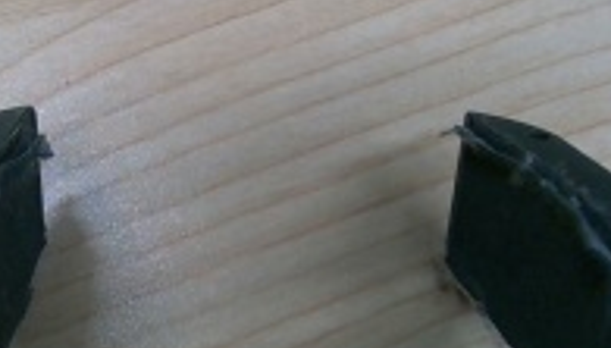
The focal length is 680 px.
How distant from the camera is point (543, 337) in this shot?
8.2cm

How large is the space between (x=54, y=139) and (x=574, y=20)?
0.101 metres

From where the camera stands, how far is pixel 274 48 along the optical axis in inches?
4.96

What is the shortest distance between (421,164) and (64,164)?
0.060m

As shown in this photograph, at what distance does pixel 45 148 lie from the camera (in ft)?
0.353

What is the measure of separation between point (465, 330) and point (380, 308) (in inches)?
0.50

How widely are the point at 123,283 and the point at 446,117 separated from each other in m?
0.063

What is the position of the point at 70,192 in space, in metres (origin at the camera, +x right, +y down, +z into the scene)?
(-0.038, 0.003, 0.107)

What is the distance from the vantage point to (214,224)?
0.110m

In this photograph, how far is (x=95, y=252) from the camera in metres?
0.104

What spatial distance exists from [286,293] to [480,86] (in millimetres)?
54

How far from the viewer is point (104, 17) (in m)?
0.123

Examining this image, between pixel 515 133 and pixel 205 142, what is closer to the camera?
pixel 515 133

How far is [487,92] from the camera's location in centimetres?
12.9

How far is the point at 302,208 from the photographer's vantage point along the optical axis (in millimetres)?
113

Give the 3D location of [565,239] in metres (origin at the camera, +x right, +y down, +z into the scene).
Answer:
(0.027, 0.007, 0.078)

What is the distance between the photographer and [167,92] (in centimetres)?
11.8

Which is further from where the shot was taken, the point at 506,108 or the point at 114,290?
the point at 506,108

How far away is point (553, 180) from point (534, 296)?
13mm

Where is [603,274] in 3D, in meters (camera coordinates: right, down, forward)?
(0.028, 0.010, 0.074)
